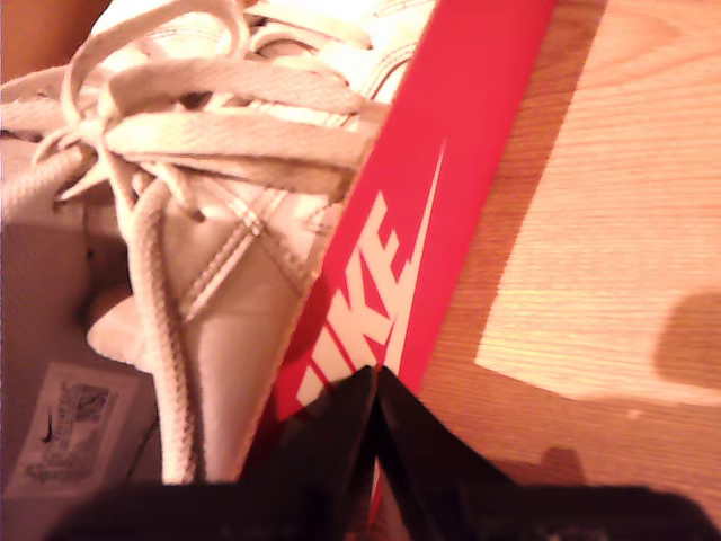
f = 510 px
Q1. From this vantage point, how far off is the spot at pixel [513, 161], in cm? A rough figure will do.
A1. Roughly 19 centimetres.

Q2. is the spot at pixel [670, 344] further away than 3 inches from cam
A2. Yes

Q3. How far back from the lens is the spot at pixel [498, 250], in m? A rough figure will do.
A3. About 0.19 metres.

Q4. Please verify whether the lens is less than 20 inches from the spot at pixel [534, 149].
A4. Yes

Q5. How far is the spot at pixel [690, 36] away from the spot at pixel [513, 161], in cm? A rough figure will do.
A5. It comes to 8 centimetres.

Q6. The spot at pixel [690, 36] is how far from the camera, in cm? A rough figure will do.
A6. Its depth is about 19 centimetres.

